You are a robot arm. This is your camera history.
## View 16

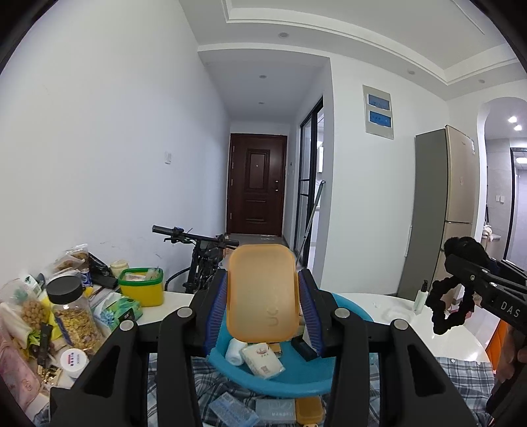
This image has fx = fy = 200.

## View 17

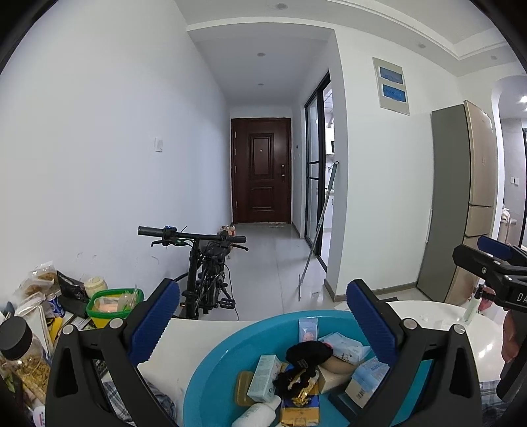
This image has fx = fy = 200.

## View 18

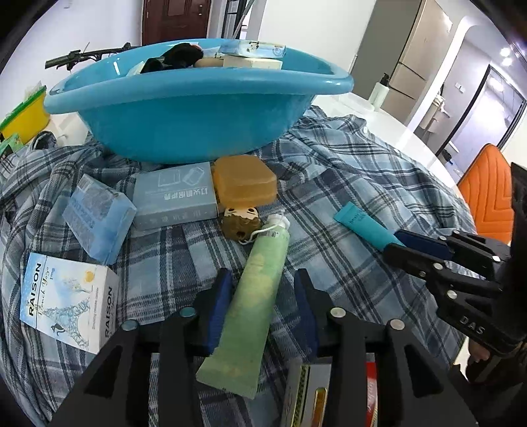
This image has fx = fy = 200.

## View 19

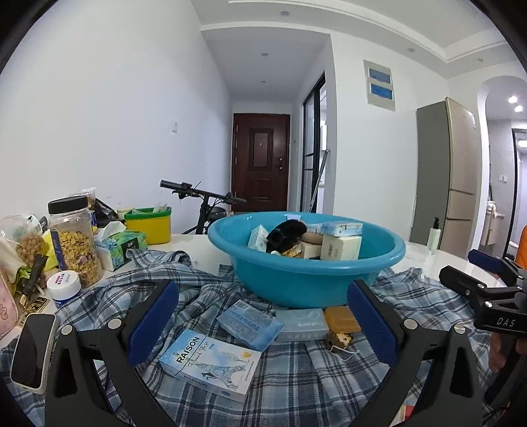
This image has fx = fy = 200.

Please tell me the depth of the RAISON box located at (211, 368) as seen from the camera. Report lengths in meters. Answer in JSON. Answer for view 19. {"result_m": 0.14}
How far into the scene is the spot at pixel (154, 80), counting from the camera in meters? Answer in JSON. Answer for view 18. {"result_m": 0.07}
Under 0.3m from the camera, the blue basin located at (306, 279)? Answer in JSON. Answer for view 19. {"result": true}
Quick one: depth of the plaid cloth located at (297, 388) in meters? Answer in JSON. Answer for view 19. {"result_m": 0.14}
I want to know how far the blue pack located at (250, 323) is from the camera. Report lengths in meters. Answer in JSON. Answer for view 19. {"result_m": 0.20}
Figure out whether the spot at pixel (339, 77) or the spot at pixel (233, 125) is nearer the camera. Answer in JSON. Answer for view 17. {"result": "spot at pixel (339, 77)"}
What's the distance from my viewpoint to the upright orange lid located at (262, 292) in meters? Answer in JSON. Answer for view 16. {"result_m": 0.11}
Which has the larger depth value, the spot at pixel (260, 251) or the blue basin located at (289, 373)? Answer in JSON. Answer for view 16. {"result": "blue basin located at (289, 373)"}
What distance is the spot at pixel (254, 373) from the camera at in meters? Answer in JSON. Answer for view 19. {"result_m": 0.15}
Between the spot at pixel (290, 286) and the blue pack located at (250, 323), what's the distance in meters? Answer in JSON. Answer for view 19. {"result_m": 0.07}
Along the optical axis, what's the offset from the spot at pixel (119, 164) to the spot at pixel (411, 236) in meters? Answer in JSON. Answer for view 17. {"result_m": 0.68}
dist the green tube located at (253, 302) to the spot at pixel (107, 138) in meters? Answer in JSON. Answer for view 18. {"result_m": 0.16}
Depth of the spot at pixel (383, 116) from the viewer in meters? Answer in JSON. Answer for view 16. {"result_m": 1.49}
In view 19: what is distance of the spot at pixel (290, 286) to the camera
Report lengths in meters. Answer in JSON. {"result_m": 0.24}
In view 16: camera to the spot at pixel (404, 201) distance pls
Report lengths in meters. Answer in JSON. {"result_m": 1.62}
